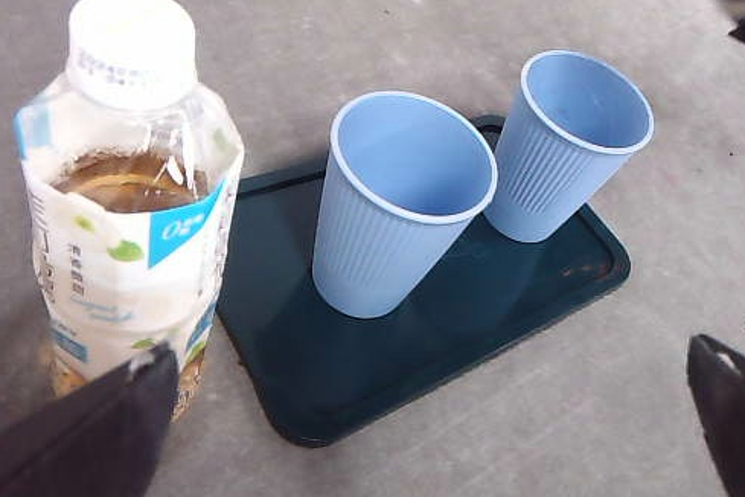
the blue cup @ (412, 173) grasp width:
74 mm
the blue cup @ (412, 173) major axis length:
118 mm
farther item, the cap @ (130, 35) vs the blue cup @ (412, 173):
the blue cup
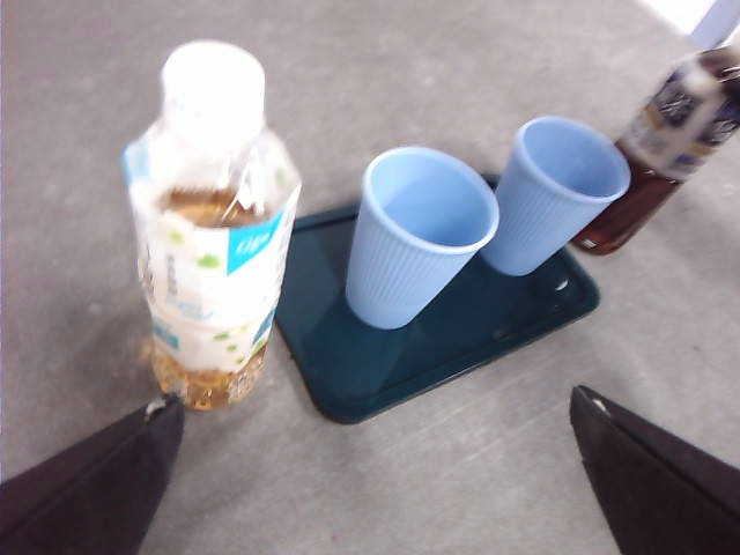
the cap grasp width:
30 mm
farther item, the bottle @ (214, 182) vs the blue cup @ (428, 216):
the blue cup
